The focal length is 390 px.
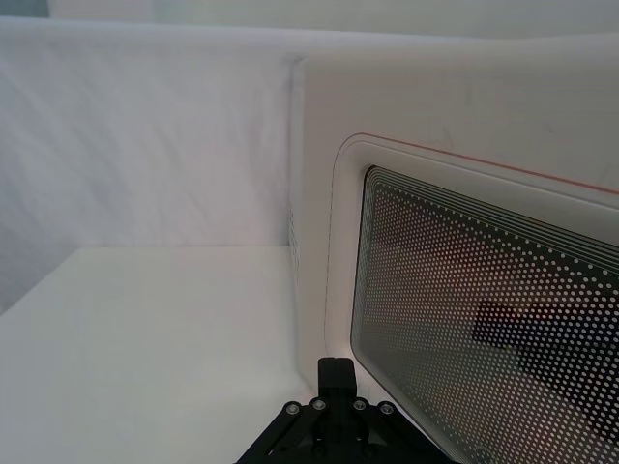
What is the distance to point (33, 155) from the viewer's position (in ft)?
1.545

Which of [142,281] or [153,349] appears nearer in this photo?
[153,349]

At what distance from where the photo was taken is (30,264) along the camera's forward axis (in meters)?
0.523

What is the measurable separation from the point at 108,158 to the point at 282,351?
0.338 meters

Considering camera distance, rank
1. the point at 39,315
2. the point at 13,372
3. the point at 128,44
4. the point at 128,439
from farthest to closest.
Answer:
1. the point at 128,44
2. the point at 39,315
3. the point at 13,372
4. the point at 128,439

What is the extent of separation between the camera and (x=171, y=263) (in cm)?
49.4

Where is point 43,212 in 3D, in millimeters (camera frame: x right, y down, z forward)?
(-355, -26, 500)

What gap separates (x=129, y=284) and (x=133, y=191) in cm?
13.5

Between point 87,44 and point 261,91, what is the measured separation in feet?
0.665

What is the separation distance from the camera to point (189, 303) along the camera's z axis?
414 millimetres

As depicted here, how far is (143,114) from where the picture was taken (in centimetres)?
47.2

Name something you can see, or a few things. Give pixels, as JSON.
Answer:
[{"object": "door window", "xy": [483, 320]}]

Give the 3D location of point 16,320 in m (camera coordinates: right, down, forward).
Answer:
(-0.286, 0.085, 0.366)

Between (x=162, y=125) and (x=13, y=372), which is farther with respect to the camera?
(x=162, y=125)

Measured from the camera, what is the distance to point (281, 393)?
304 mm

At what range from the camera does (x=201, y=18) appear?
52.6 cm

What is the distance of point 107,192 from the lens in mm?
503

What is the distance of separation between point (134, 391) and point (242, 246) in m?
0.280
